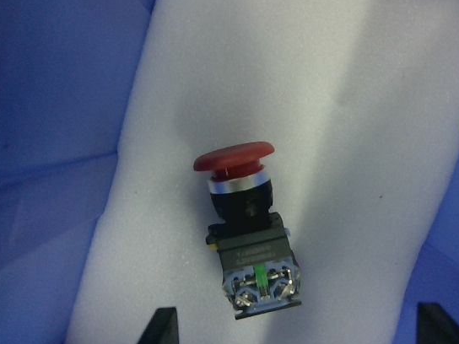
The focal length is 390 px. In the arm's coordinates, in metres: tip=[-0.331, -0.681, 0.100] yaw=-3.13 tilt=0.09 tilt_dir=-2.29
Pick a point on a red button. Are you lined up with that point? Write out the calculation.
Red button: at (236, 161)
Where the gripper would land: (287, 291)
Gap right in the picture ≈ -0.022 m
Gap up in the picture ≈ 0.062 m
Picture right, in the arm's axes = (cos(yaw), sin(yaw)) = (cos(-3.13), sin(-3.13)) = (-1.000, -0.012)
Picture up, in the arm's axes = (-sin(yaw), cos(yaw)) = (0.012, -1.000)
Move = gap right × picture right + gap up × picture up = -0.022 × (-1.000, -0.012) + 0.062 × (0.012, -1.000) = (0.023, -0.062) m
New position = tip + move = (-0.331, -0.681) + (0.023, -0.062) = (-0.308, -0.743) m
Distance to move = √(0.023² + (-0.062)²) = 0.066 m
Lined up (within 0.02 m)? 0.066 ≥ 0.02, so no
